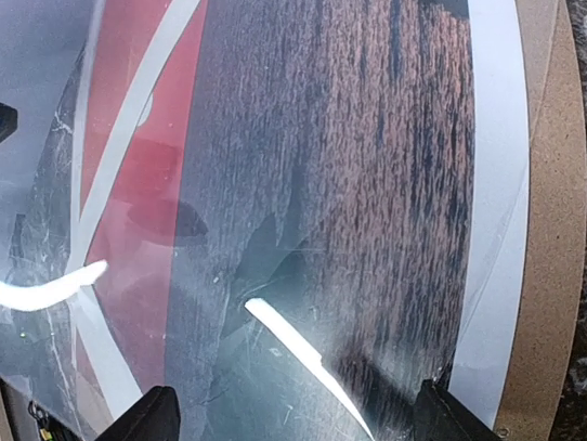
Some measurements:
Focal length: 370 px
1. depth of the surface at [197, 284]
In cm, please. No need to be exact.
It's roughly 16 cm from the lens.
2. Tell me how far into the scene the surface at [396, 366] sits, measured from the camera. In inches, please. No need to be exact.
Approximately 4 in.
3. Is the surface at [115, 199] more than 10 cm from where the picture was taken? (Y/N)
Y
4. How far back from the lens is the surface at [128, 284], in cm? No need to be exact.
It's about 20 cm away.
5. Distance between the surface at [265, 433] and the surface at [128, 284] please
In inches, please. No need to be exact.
Just about 5 in.
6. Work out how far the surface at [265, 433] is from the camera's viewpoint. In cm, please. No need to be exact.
That's 13 cm.
